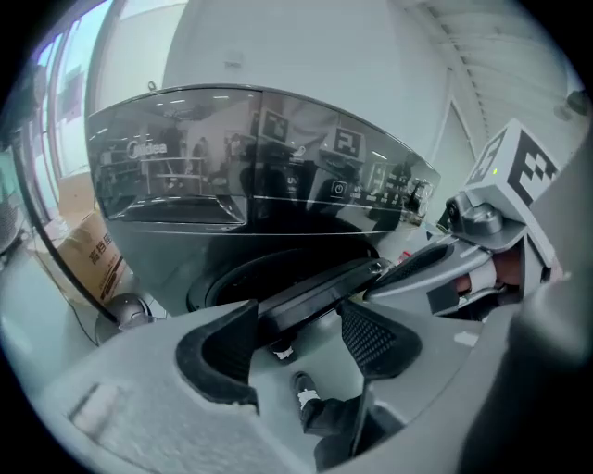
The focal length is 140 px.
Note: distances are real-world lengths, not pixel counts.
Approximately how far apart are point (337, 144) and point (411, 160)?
0.127 meters

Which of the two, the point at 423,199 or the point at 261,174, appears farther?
the point at 423,199

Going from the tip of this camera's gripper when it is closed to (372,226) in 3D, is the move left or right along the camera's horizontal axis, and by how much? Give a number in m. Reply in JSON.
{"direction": "right", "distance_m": 0.104}

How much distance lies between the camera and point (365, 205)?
6.48 inches

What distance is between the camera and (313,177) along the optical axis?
127 mm

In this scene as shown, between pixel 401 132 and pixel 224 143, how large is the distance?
192 mm

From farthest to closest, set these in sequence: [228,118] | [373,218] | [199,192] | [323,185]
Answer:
[373,218], [323,185], [199,192], [228,118]

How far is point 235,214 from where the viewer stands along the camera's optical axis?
129 mm

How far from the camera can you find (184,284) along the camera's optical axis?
0.560ft

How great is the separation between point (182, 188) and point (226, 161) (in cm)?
4.9

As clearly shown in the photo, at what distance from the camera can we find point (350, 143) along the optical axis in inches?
4.57

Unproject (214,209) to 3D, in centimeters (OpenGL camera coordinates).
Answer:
(-8.0, 2.3, -12.0)

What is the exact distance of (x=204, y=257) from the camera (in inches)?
5.92

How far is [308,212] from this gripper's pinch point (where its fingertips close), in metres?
0.086

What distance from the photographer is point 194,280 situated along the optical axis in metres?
0.170

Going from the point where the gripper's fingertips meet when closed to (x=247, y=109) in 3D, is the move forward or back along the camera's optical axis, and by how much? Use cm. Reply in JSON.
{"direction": "back", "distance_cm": 2.8}

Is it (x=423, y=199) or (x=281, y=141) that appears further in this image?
(x=423, y=199)

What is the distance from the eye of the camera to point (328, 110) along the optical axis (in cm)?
9.5

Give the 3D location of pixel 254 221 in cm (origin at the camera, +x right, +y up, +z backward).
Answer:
(-4.4, 1.3, -13.8)

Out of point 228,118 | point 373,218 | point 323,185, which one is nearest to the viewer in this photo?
point 228,118

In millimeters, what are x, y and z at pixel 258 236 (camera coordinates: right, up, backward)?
(-43, -3, -150)

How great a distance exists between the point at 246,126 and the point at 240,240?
11.0 cm

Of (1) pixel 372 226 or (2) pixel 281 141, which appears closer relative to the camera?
(2) pixel 281 141

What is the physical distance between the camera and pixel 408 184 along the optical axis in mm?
171

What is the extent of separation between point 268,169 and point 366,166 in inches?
4.07

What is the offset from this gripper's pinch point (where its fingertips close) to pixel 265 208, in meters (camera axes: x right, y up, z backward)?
(-0.040, 0.078, -0.023)
